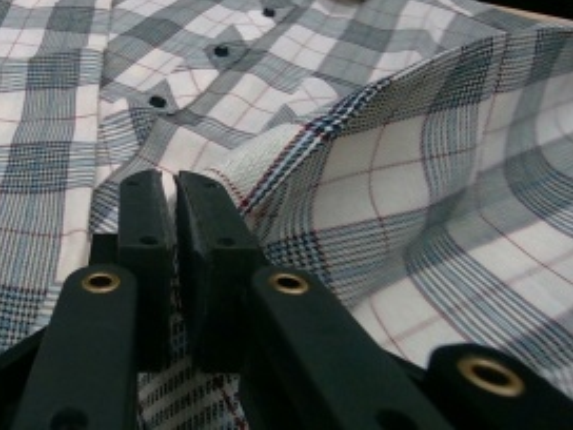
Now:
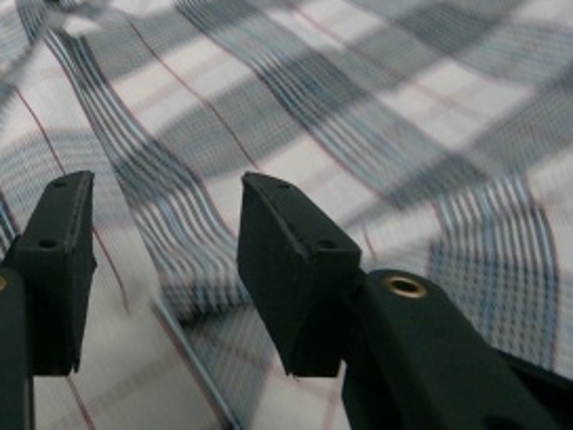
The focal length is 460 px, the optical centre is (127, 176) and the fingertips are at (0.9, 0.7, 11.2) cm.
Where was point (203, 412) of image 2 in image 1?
out of view
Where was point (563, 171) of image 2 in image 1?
out of view
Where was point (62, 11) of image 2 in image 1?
[166, 116]
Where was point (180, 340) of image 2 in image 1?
out of view
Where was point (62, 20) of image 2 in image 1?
[167, 125]
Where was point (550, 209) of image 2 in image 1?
out of view
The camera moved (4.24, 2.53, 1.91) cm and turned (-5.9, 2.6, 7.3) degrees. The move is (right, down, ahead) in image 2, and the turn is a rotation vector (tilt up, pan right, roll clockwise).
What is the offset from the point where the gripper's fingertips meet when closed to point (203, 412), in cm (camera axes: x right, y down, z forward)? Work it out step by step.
Match in image 1: out of view, so can't triangulate
Estimated depth ≈ 13.1 cm
Right of the camera = (x − centre x) × depth / focal length = (203 − 127) × 13.1 / 460 = 2.2 cm
Down from the camera = (y − centre y) × depth / focal length = (412 − 176) × 13.1 / 460 = 6.7 cm
Offset = (right, down, depth) − fingertips = (2.2, 6.7, 13.1) − (0.9, 0.7, 11.2) = (1.3, 6.0, 1.9) cm
Would the fingertips close on that exact spot? no
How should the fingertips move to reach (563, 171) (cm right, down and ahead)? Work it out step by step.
Match in image 1: out of view, so can't triangulate
Estimated depth ≈ 16.8 cm
Right of the camera ≈ 16.1 cm
Down from the camera ≈ -0.2 cm
Offset = (right, down, depth) − fingertips = (16.1, -0.2, 16.8) − (0.9, 0.7, 11.2) = (15.2, -0.9, 5.6) cm
Would the fingertips close on that exact spot? no
